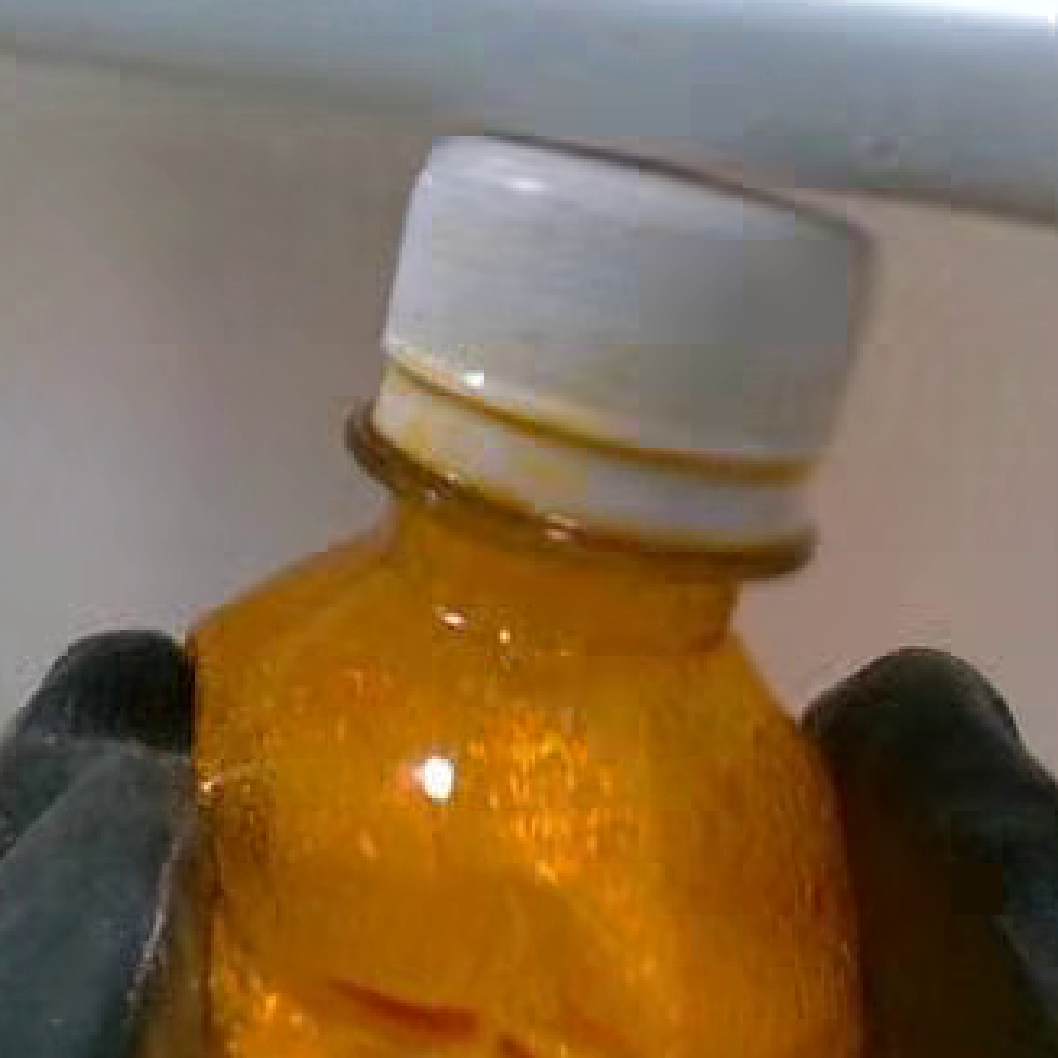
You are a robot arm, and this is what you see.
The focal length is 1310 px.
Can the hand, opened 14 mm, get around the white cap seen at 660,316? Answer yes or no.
no
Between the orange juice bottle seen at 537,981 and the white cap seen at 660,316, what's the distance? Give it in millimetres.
approximately 38 mm
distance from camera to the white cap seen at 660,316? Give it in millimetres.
approximately 65 mm
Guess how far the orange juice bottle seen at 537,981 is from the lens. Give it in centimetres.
approximately 7.7 cm
